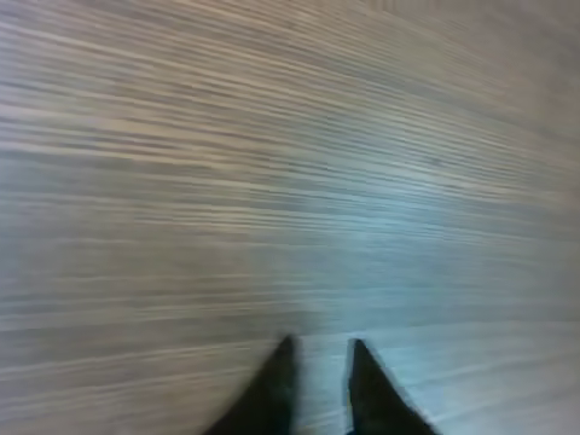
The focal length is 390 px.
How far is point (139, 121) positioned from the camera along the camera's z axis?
155 millimetres

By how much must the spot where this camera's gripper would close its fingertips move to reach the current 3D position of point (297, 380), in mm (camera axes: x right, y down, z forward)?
(-4, 51, 110)

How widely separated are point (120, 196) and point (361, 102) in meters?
0.117

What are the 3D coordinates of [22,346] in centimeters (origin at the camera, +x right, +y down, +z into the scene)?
(-9.8, 4.7, 15.3)

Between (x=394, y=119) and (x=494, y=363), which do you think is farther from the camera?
(x=494, y=363)

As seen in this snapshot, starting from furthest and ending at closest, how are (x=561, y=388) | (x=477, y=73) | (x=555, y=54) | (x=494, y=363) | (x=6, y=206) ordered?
(x=561, y=388)
(x=494, y=363)
(x=555, y=54)
(x=477, y=73)
(x=6, y=206)

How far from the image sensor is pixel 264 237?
18.4 centimetres

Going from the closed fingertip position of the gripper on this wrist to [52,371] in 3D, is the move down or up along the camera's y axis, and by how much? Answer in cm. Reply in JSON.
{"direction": "down", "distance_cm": 2.5}

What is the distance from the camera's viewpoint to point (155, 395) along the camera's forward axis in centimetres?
17.6

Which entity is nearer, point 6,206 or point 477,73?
point 6,206

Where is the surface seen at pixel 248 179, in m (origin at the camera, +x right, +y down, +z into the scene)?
(-0.018, -0.017, 0.176)

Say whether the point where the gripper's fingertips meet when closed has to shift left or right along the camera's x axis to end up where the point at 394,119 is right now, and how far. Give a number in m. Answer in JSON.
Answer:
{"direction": "right", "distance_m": 0.047}

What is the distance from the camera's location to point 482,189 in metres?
0.237

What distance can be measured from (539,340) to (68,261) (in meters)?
0.324

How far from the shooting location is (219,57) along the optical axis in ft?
0.532

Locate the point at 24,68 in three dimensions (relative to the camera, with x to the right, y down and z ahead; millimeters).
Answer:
(-88, -50, 139)

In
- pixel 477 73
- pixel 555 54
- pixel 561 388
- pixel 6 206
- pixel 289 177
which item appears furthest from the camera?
pixel 561 388

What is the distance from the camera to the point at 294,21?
17.2 cm

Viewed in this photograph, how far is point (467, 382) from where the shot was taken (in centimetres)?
26.3

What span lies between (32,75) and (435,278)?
217 millimetres

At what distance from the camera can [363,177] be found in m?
0.199

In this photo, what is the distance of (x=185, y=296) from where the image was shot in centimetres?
17.4

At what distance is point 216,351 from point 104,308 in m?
0.052

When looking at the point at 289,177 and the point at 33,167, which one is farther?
the point at 289,177

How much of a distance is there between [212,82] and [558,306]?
0.310 m

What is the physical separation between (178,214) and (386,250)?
0.366 feet

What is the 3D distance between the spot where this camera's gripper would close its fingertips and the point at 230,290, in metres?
0.093
